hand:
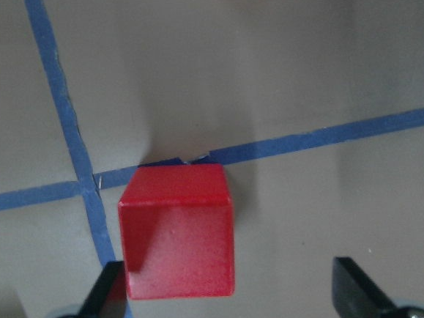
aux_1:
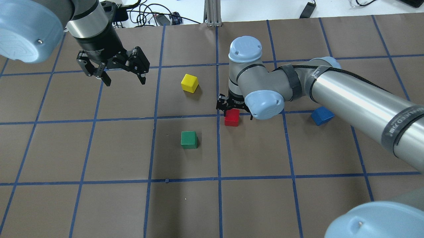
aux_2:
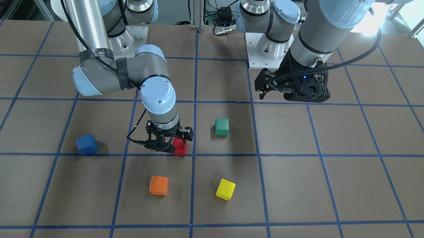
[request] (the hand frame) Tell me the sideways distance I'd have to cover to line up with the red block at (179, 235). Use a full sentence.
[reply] The side-to-side move that centers the gripper on the red block at (179, 235) is 2.1 cm left.
